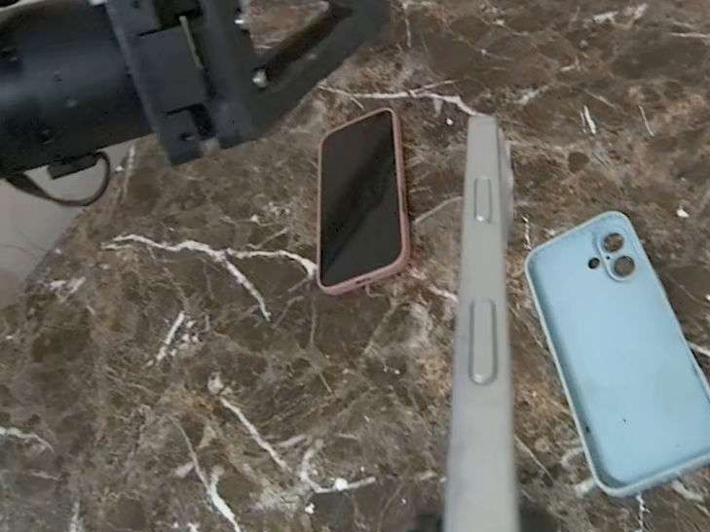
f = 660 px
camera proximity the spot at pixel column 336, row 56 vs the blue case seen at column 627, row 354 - The spot at pixel column 336, row 56
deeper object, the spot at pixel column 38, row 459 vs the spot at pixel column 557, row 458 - The spot at pixel column 38, row 459
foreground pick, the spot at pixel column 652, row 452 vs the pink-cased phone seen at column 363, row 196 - The spot at pixel column 652, row 452
